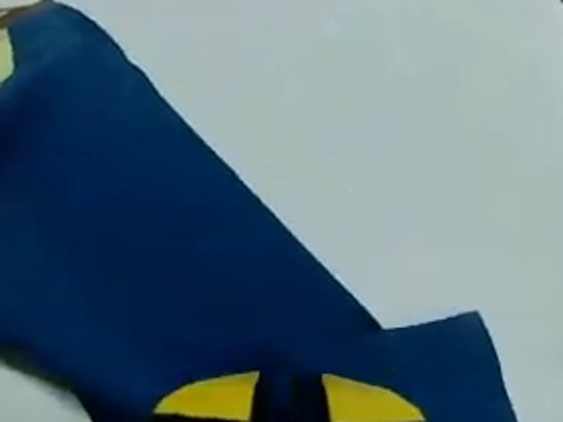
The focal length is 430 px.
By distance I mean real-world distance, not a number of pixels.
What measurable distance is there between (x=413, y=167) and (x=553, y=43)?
24.4cm

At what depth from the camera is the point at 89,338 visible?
125 mm

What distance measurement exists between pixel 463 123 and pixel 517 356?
5.05 inches

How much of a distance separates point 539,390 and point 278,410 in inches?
3.88

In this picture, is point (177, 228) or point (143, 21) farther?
point (143, 21)

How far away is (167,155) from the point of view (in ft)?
0.580

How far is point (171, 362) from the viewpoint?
0.405 feet

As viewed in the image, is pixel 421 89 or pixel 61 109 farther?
pixel 421 89

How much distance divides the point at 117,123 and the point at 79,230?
2.35 inches

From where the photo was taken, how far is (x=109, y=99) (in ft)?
0.629

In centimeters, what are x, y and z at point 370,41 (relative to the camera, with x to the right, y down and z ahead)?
(5.8, -10.9, 25.4)

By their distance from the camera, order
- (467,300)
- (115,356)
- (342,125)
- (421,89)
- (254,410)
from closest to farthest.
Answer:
(254,410) < (115,356) < (467,300) < (342,125) < (421,89)

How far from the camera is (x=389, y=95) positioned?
0.220m

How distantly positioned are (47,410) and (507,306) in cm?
17.0

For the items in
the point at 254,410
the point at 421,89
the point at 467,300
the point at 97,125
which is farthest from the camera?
the point at 421,89

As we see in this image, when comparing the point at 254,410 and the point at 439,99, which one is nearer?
the point at 254,410

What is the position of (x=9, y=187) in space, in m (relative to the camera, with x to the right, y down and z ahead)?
(-0.116, -0.008, 0.154)

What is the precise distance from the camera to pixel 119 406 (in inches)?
4.48

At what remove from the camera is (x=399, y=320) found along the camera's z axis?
14.3cm

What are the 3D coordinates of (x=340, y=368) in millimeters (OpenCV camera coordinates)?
(19, 50, 127)

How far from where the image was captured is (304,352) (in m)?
0.130

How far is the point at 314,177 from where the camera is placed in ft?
0.588

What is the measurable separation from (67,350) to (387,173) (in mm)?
147
